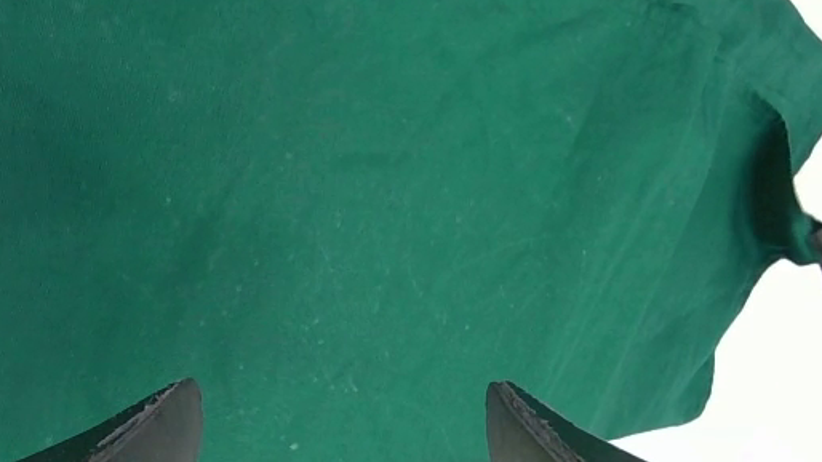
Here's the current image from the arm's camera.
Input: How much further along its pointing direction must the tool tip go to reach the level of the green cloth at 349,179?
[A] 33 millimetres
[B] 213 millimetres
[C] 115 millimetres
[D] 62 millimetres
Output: [C]
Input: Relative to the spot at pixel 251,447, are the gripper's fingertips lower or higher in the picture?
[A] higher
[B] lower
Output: [A]
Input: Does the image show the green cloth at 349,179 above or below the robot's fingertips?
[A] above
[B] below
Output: [A]
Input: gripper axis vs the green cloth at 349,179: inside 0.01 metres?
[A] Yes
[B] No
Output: [B]
